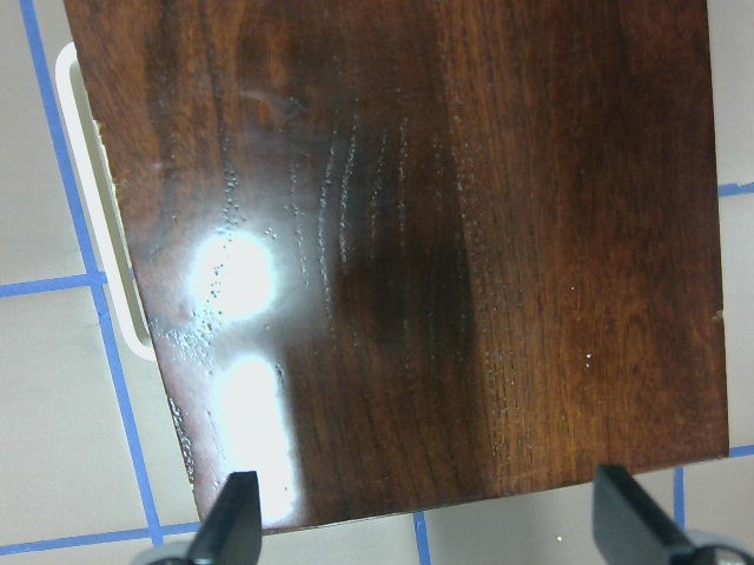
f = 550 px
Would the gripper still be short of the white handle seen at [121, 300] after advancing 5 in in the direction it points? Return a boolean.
true

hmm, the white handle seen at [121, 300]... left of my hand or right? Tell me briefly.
Left, that's it.

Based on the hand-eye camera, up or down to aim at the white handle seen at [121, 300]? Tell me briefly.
Head up to aim at the white handle seen at [121, 300].

